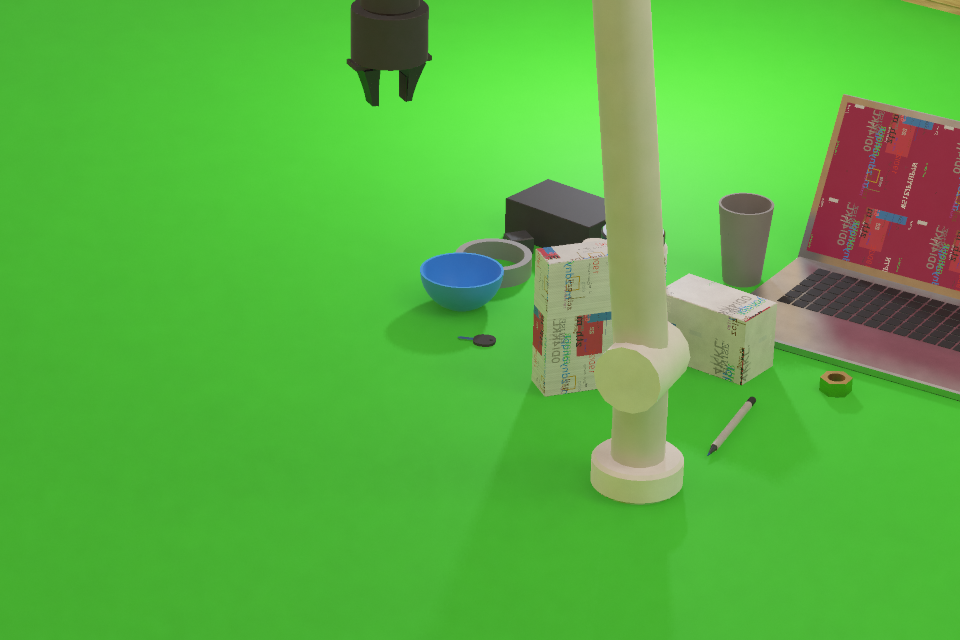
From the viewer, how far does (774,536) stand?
116.10 inches

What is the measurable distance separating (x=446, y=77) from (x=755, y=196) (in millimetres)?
749

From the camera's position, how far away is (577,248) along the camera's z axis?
318.3cm

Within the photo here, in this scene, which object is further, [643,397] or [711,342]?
[711,342]

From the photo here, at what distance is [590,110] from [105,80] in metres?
0.691

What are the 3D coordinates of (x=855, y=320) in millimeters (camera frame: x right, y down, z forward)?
(444, 1, 3382)

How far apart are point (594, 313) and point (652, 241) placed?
304mm

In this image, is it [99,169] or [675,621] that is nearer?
[675,621]

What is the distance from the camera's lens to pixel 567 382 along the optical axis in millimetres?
3220

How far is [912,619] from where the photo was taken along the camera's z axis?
280.9 cm

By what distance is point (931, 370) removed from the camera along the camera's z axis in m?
3.270

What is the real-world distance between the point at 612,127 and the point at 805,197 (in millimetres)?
935

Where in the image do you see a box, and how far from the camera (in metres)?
(723, 328), 3.240 metres

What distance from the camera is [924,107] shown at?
4.034m

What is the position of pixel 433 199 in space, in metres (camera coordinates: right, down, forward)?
(-0.060, -0.156, 3.710)

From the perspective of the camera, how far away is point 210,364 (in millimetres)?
3274

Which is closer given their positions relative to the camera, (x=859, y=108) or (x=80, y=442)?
(x=80, y=442)

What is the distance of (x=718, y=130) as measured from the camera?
3942mm

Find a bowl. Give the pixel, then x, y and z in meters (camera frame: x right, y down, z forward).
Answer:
[461,280], at (-0.022, -0.048, 3.458)
